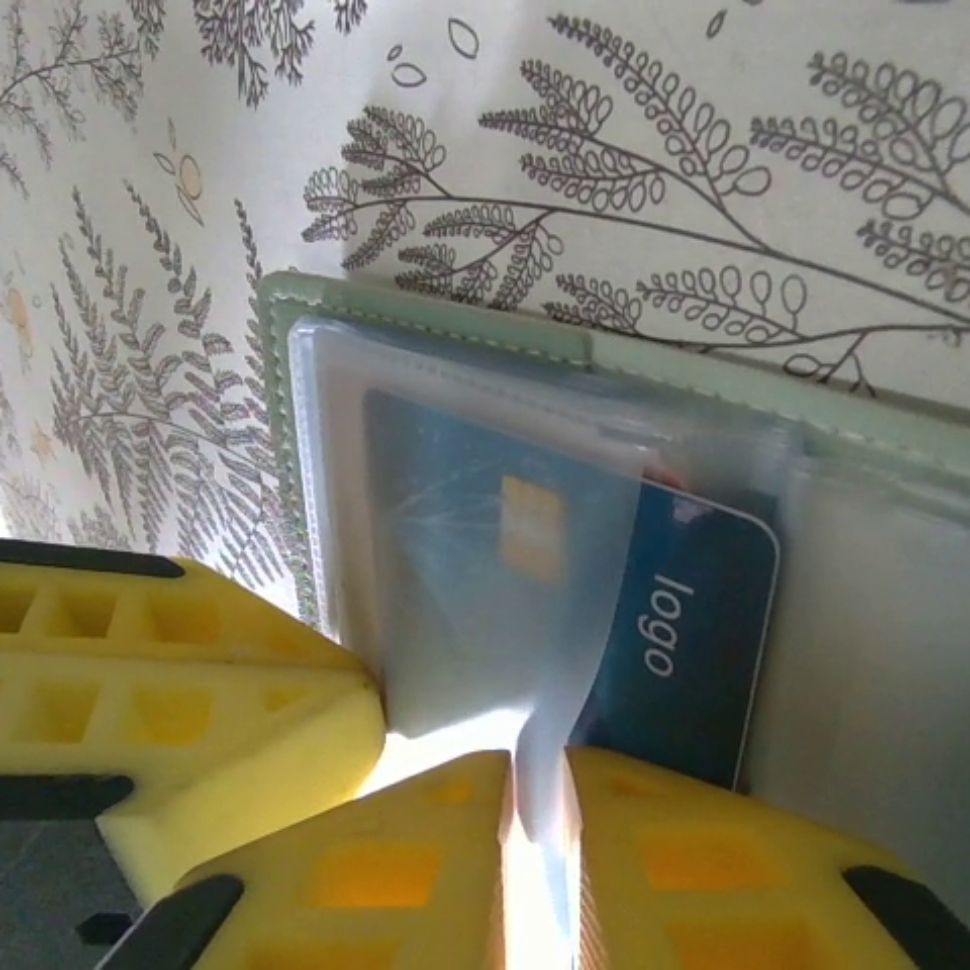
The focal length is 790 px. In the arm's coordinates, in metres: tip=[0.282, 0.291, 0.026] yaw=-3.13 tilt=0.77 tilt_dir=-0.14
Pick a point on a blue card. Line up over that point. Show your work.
Blue card: pixel (686, 629)
Spot straight below the gripper: (565, 766)
Gap right in the picture: about 0.015 m
Gap up in the picture: about 0.025 m
Picture right, in the arm's axes = (cos(yaw), sin(yaw)) = (cos(-3.13), sin(-3.13)) = (-1.000, -0.012)
Picture up, in the arm's axes = (-sin(yaw), cos(yaw)) = (0.012, -1.000)
Move = gap right * picture right + gap up * picture up = 0.015 * (-1.000, -0.012) + 0.025 * (0.012, -1.000) = (-0.015, -0.025) m
Goal = tip + move = (0.282, 0.291) + (-0.015, -0.025) = (0.267, 0.266) m
Distance to move = sqrt((-0.015)^2 + (-0.025)^2) = 0.029 m
Already lined up (within 0.02 m)? 0.029 >= 0.02, so no
